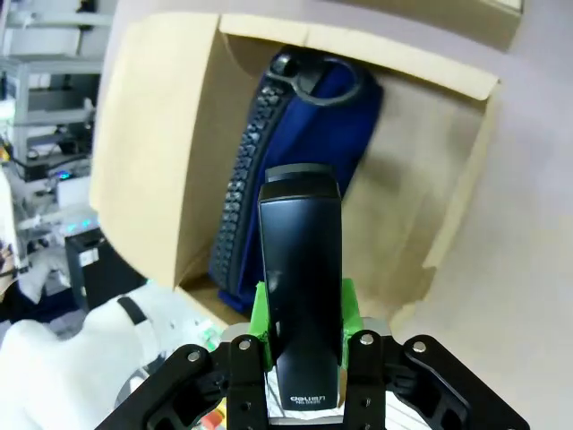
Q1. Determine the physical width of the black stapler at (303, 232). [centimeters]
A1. About 2.6 cm, judging by the image.

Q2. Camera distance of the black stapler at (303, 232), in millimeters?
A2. It's 106 mm away.

